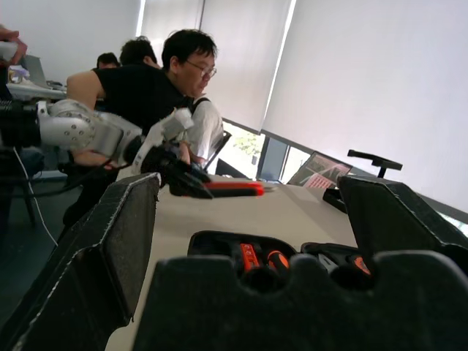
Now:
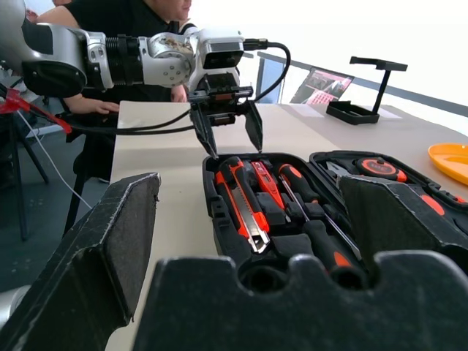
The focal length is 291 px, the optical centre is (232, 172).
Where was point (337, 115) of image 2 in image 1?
[333, 203]
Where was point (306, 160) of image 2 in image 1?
[298, 248]
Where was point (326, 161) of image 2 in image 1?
[318, 253]
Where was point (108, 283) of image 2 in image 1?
on the gripper
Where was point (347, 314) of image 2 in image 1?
on the gripper
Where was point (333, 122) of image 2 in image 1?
[329, 210]
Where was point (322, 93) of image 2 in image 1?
[320, 176]
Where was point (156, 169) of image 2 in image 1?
hidden
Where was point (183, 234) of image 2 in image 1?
hidden
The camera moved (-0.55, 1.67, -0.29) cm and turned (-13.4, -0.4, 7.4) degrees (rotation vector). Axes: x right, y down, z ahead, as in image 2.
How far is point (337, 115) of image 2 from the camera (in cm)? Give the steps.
Same point in image 1: (333, 203)
Lens distortion: small
Corrected for the turn = (333, 203) rotated by (13.4, 0.4, -7.4) degrees = (335, 121)
Shift in y = 121 - 115 = 6 px, too small to triangulate
Depth by eye: about 70.3 cm
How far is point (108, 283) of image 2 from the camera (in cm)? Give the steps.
Same point in image 1: it moves with the camera, so can't triangulate
Depth by eye: about 6.1 cm
